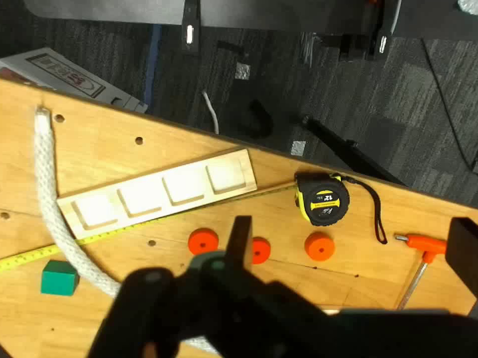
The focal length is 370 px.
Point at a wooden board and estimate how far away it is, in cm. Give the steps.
Position in the image: (116, 205)
Opposite edges: (65, 219), (252, 169)
Size in the image = sqrt((252 - 65)^2 + (219 - 169)^2) = 194 px
Real size ≈ 21.7 cm
Depth = focal length * real size / size in the image = 370 * 21.7 / 194 = 41.4 cm
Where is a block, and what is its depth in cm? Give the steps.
Position in the image: (59, 282)
Opposite edges: (58, 295), (61, 261)
Size in the image = sqrt((61 - 58)^2 + (295 - 261)^2) = 34 px
Real size ≈ 3.9 cm
Depth = focal length * real size / size in the image = 370 * 3.9 / 34 = 42.4 cm
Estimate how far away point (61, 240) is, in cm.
41.1
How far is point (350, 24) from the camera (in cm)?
46.5
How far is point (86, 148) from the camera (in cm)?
39.3
